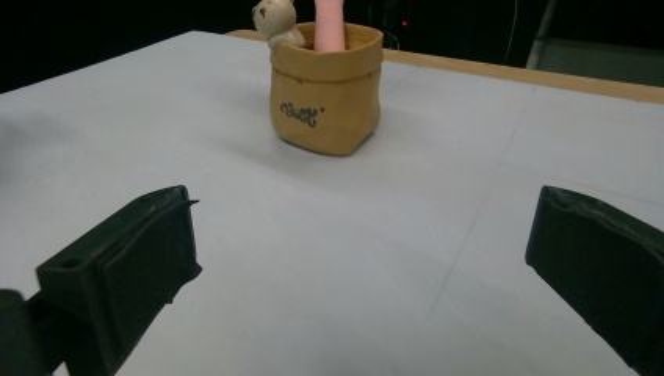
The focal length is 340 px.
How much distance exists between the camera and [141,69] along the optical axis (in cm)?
42.8

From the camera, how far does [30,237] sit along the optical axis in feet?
0.67

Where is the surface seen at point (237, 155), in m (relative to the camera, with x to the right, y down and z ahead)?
(-0.072, -0.024, 0.261)

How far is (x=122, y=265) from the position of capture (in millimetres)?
62

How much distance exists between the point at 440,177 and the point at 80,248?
8.05 inches

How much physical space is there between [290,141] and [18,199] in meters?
0.19

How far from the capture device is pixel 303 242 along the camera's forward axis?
0.620 ft

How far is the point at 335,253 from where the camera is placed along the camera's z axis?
18.2cm

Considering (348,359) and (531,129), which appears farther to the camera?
(531,129)

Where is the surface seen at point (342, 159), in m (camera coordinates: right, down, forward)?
(0.008, -0.021, 0.249)

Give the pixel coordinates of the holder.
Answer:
(328, 94)

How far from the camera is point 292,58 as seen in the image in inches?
8.55

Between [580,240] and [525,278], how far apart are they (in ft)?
0.34

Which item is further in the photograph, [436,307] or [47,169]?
[47,169]

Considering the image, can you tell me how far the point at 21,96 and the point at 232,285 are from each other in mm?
398

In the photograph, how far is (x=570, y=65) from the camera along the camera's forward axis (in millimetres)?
1384

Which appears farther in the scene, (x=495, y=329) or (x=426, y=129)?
(x=426, y=129)

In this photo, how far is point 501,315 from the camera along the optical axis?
0.15 metres
